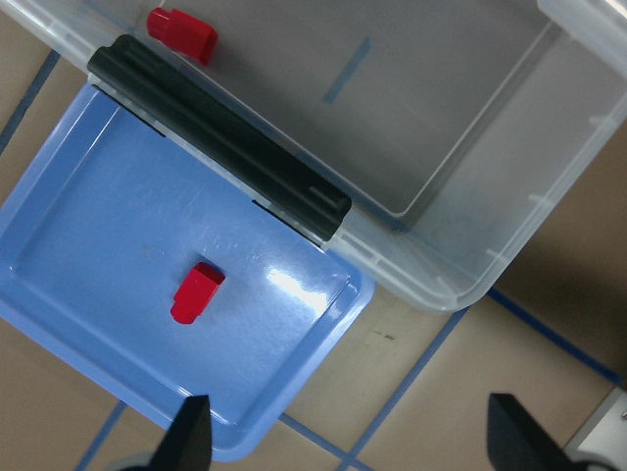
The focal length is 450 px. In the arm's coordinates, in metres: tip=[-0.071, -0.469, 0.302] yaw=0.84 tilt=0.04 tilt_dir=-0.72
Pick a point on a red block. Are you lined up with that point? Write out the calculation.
Red block: at (201, 284)
Spot straight below the gripper: (328, 250)
Error right in the image ≈ -0.124 m
Error up in the image ≈ -0.028 m
Image right, in the arm's axes = (cos(yaw), sin(yaw)) = (cos(0.84), sin(0.84)) = (0.667, 0.745)
Image up, in the arm's axes = (-sin(yaw), cos(yaw)) = (-0.745, 0.667)
Move = error right * image right + error up * image up = -0.124 * (0.667, 0.745) + (-0.028) * (-0.745, 0.667) = (-0.062, -0.111) m
New position = tip + move = (-0.071, -0.469) + (-0.062, -0.111) = (-0.133, -0.580) m
Distance to move = sqrt((-0.062)^2 + (-0.111)^2) = 0.127 m
Lined up (within 0.02 m)? 0.127 >= 0.02, so no
